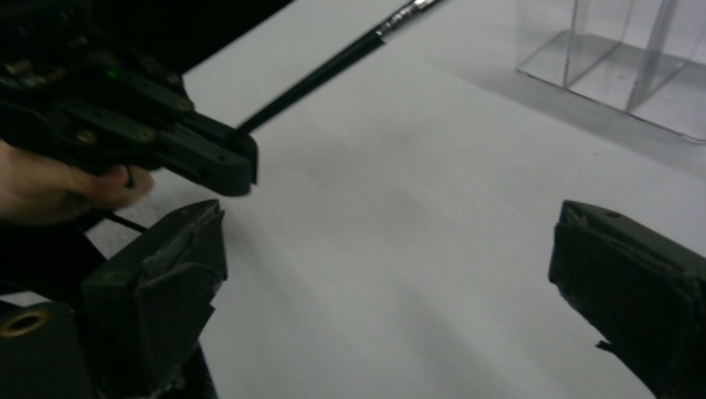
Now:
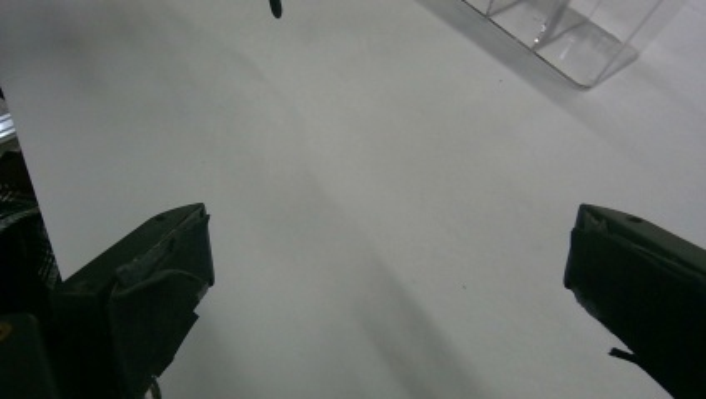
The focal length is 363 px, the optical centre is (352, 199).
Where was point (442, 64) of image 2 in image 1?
[527, 149]
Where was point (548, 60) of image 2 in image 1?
[649, 119]
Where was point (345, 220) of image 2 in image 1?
[460, 335]
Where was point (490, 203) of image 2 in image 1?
hidden
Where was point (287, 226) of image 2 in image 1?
[405, 347]
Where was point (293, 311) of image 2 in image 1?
out of view
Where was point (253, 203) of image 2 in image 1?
[371, 326]
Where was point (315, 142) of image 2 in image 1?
[417, 255]
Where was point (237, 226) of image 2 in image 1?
[360, 352]
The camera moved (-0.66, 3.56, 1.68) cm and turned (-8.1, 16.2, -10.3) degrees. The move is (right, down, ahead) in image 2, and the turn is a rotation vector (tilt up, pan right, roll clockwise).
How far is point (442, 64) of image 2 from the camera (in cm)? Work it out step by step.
Match in image 1: (527, 149)
Lens distortion: small
Corrected for the turn = (527, 149) rotated by (8.1, -16.2, 10.3) degrees = (426, 124)
Disparity in y = 124 − 64 = 60 px
Pixels from centre = 124 − 199 = -75 px
Depth = (focal length × move down − pixels from centre × move ahead) / disparity = (363 × 3.56 − (-75) × 1.68) / 60 = (1292.28 − (-126)) / 60 = 1418.28 / 60 = 23.6 cm
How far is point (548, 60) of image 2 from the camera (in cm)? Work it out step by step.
Match in image 1: (649, 119)
Lens distortion: small
Corrected for the turn = (649, 119) rotated by (8.1, -16.2, 10.3) degrees = (524, 121)
Disparity in y = 121 − 60 = 61 px
Pixels from centre = 121 − 199 = -78 px
Depth = (focal length × move down − pixels from centre × move ahead) / disparity = (363 × 3.56 − (-78) × 1.68) / 61 = (1292.28 − (-131.04)) / 61 = 1423.32 / 61 = 23.3 cm
